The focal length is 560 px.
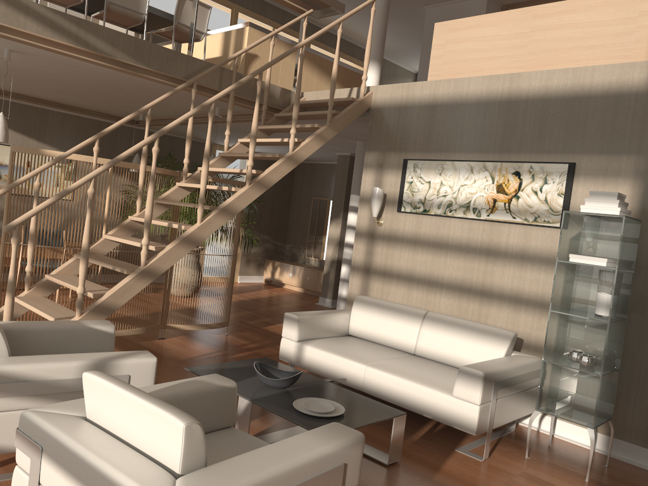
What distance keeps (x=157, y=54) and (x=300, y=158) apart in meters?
1.57

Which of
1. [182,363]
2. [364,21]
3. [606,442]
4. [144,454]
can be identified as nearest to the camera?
[144,454]

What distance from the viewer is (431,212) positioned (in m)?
4.91

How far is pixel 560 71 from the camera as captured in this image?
4221 millimetres

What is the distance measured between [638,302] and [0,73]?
6.37 metres

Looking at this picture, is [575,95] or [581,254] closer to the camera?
[581,254]

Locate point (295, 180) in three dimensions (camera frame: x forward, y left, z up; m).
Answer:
(10.97, 0.56, 1.22)

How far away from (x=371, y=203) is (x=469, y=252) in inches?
45.2

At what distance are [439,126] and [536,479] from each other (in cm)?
291

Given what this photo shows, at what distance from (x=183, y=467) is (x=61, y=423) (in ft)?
1.69

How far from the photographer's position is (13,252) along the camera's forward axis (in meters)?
3.31

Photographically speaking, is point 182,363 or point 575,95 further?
point 182,363

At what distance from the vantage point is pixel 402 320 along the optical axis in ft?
14.8

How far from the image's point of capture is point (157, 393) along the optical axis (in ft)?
7.48

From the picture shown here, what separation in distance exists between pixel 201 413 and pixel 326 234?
315 inches

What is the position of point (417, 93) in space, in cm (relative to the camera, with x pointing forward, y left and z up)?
(509, -85, 136)

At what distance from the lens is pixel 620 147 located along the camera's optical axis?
3907 millimetres

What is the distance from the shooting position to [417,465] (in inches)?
129

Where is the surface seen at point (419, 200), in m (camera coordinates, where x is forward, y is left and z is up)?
(5.00, -0.85, 0.37)

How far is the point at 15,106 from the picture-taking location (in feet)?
24.0

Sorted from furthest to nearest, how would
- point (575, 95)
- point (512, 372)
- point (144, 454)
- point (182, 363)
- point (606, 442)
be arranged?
point (182, 363), point (575, 95), point (606, 442), point (512, 372), point (144, 454)

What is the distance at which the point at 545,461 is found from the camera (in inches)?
141

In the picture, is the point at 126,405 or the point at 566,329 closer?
the point at 126,405
